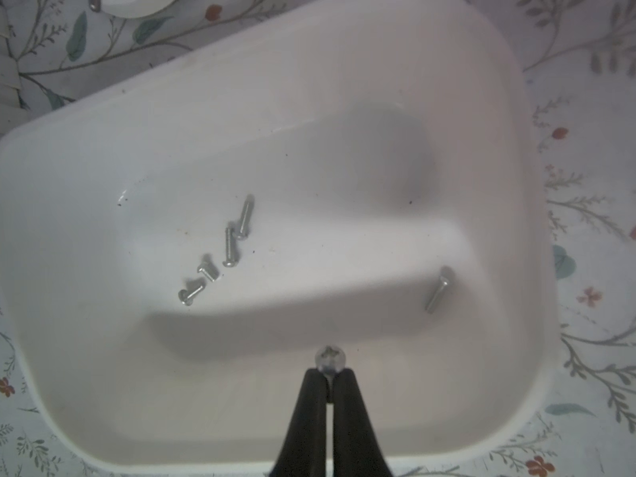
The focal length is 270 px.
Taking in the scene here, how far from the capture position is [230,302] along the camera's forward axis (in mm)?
188

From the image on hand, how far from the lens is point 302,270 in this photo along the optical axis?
172 mm

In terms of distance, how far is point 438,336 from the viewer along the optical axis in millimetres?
153

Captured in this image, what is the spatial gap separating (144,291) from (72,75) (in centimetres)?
15.1

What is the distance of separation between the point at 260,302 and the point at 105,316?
3.99 inches

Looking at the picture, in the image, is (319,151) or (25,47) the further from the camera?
(25,47)

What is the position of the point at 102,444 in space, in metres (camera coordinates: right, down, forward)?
(-0.116, 0.104, 0.151)

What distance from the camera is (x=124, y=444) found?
0.15 meters

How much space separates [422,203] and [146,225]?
18.5 centimetres

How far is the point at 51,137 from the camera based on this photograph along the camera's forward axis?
12.5 centimetres

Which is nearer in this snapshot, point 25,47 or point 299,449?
point 299,449

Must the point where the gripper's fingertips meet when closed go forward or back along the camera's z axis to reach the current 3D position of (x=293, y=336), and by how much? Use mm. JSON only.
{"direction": "forward", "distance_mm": 87}

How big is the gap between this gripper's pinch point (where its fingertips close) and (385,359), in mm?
75

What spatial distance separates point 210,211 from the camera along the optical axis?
0.18 m

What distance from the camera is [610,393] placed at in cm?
14.5

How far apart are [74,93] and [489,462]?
1.190 ft

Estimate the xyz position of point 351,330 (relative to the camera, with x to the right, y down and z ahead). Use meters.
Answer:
(0.022, 0.055, 0.172)

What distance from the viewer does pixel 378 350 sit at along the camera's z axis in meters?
0.16

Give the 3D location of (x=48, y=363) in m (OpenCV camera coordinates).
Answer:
(-0.146, 0.063, 0.153)

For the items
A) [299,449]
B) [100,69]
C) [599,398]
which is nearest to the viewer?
[299,449]

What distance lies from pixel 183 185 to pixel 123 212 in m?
0.05

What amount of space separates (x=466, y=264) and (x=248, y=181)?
13.9 cm

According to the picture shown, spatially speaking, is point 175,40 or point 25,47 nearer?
point 175,40

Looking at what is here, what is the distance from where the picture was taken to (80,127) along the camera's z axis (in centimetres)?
12.3

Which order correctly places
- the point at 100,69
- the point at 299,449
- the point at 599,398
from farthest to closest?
the point at 100,69, the point at 599,398, the point at 299,449

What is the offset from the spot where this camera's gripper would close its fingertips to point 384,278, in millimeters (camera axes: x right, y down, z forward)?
(36, -26, 65)

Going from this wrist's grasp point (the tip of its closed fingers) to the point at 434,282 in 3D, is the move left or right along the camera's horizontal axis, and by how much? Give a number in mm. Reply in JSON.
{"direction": "right", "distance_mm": 64}
